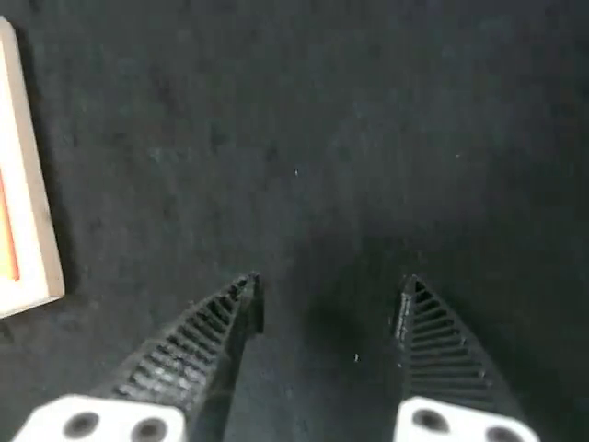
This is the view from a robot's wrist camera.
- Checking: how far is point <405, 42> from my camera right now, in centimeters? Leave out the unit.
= 14.5
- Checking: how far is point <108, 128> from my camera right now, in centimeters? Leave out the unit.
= 16.7
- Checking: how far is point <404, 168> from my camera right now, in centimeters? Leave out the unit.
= 14.0
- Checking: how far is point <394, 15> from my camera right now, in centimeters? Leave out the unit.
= 14.8
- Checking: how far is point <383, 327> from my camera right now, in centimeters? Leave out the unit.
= 13.7
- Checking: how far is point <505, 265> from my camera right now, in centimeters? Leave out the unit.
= 13.1
